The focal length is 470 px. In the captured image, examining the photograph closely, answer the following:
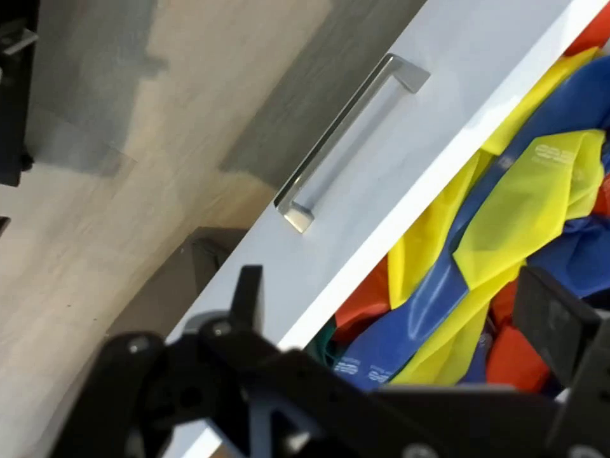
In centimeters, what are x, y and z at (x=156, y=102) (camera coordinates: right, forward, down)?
(-31.3, 98.1, -26.6)

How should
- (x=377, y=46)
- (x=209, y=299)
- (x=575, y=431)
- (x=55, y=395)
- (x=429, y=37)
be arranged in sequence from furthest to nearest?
1. (x=55, y=395)
2. (x=377, y=46)
3. (x=209, y=299)
4. (x=429, y=37)
5. (x=575, y=431)

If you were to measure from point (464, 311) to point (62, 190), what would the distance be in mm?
928

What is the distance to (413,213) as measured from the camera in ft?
0.954

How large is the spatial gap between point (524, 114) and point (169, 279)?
88.9cm

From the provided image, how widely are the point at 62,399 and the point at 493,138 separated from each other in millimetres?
1375

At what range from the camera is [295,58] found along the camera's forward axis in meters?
1.016

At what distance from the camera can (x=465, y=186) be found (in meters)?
0.345

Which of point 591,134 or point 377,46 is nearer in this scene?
point 591,134

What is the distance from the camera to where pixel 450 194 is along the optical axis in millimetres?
338

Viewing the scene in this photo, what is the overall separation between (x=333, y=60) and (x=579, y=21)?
830 mm

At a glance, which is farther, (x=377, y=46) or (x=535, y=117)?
(x=377, y=46)

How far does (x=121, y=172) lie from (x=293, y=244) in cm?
79.3

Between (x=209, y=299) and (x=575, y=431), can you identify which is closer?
(x=575, y=431)

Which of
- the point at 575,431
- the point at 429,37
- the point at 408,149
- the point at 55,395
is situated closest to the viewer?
the point at 575,431

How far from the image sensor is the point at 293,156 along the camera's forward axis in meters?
1.123

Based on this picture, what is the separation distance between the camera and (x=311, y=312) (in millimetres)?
307

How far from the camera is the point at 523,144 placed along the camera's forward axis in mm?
332

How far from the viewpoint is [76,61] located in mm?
905

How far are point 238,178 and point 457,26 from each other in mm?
830

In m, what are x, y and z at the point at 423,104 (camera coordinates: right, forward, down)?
(0.079, 0.312, -0.083)

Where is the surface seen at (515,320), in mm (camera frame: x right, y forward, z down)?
(72, 160, 31)

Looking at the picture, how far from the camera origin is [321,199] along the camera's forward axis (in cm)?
35.6
